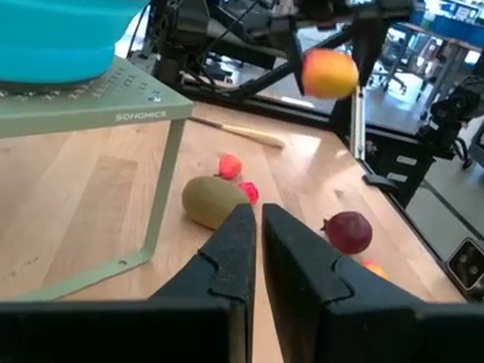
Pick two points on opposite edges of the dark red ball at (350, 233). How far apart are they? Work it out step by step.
True span ≈ 4.7 cm
Endpoints: (338, 214), (362, 252)
Span in pixels = √((362 − 338)² + (252 − 214)²) = 45 px
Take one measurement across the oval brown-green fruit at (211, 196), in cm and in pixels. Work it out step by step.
True span ≈ 5.6 cm
Endpoints: (188, 216), (229, 183)
Span in pixels = √((229 − 188)² + (216 − 183)²) = 53 px
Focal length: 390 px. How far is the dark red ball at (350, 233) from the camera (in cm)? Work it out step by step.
Depth = focal length × true span ÷ span in pixels = 390 × 4.7 ÷ 45 = 40.7 cm
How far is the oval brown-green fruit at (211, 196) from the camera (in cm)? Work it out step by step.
Depth = focal length × true span ÷ span in pixels = 390 × 5.6 ÷ 53 = 41.2 cm
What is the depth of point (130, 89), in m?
0.282
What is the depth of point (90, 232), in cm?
36.3
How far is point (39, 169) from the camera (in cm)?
43.1
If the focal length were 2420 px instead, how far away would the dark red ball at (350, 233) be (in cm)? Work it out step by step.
Depth = focal length × true span ÷ span in pixels = 2420 × 4.7 ÷ 45 = 252.8 cm
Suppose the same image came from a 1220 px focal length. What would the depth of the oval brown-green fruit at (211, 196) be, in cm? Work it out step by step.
Depth = focal length × true span ÷ span in pixels = 1220 × 5.6 ÷ 53 = 128.9 cm
